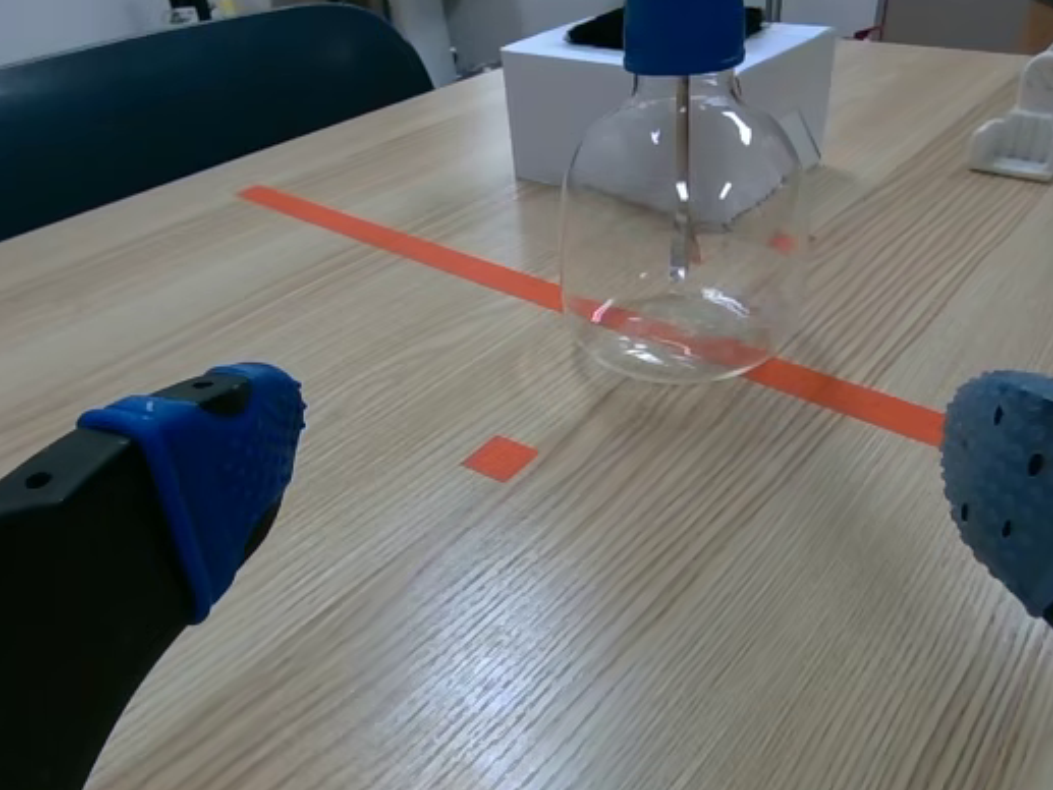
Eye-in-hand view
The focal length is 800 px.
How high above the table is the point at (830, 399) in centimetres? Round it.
0
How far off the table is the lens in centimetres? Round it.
18
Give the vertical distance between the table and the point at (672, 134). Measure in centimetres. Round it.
9
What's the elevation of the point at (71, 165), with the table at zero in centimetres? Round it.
2
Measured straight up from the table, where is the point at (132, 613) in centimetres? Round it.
11
